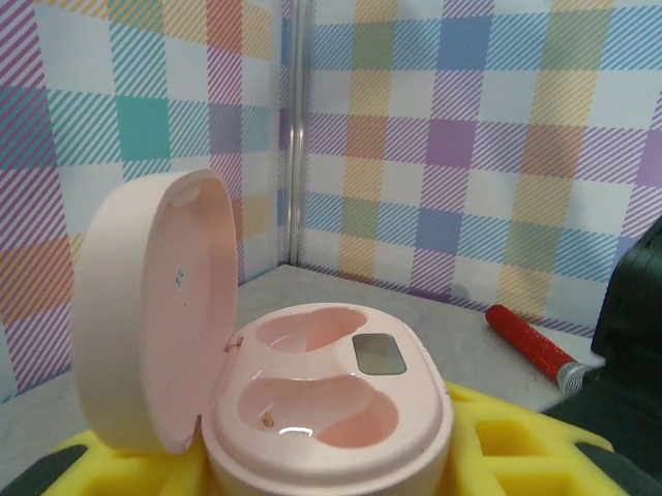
Query: Now find how far the spot at [552, 252] is from the spot at [337, 296].
a. 92 mm b. 194 mm c. 408 mm
Result: c
Query: The spot at [337, 296]: how much farther than the spot at [64, 191]?
a. 148 mm b. 562 mm c. 1095 mm d. 289 mm
Result: d
Query: Determine the distance from the spot at [580, 162] to the spot at [47, 164].
a. 802 mm b. 2942 mm c. 1535 mm
Result: a
